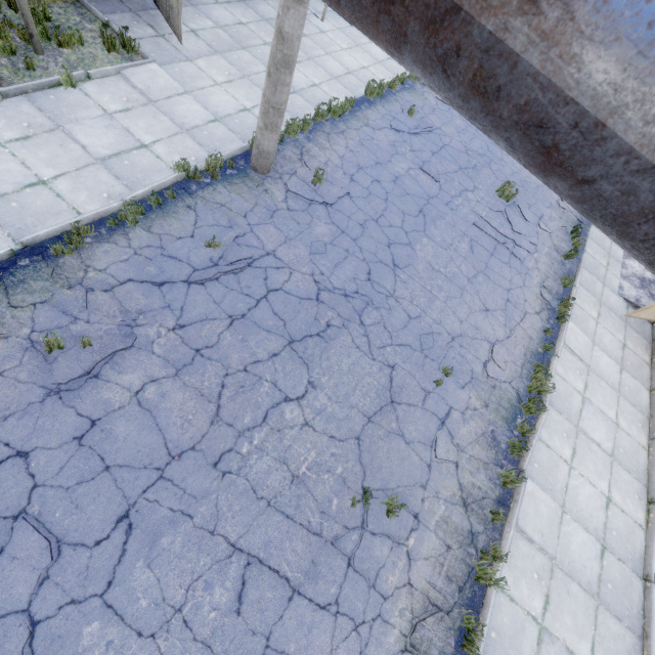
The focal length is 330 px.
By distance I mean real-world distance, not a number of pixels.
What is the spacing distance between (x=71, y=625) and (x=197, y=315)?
397 centimetres

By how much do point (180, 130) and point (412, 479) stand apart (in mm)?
8530

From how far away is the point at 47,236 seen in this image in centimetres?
518

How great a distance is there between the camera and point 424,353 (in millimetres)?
6836

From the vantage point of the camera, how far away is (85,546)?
12.5ft

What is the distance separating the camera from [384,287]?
7277 millimetres

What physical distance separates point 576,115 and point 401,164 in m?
10.1

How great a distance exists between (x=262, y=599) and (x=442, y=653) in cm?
267

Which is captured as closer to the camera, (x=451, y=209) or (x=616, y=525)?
(x=616, y=525)

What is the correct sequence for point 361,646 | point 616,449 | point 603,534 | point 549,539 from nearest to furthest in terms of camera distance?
point 361,646
point 549,539
point 603,534
point 616,449

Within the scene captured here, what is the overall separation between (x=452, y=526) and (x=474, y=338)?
3.94m

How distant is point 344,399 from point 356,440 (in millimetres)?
707

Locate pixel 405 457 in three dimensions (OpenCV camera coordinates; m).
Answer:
(1.36, 2.26, 5.67)

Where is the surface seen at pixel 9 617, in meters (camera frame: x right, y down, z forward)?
(-3.29, 3.00, 3.39)

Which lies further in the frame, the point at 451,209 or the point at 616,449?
the point at 451,209

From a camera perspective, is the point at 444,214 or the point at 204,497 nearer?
the point at 204,497

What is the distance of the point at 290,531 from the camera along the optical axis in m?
4.56

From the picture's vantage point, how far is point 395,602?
466cm

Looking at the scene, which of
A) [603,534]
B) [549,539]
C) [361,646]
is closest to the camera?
[361,646]

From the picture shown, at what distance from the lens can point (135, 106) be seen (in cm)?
708

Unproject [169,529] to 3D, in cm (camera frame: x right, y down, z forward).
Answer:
(-200, 256, 414)

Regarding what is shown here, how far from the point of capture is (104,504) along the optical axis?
404cm

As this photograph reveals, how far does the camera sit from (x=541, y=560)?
571 centimetres
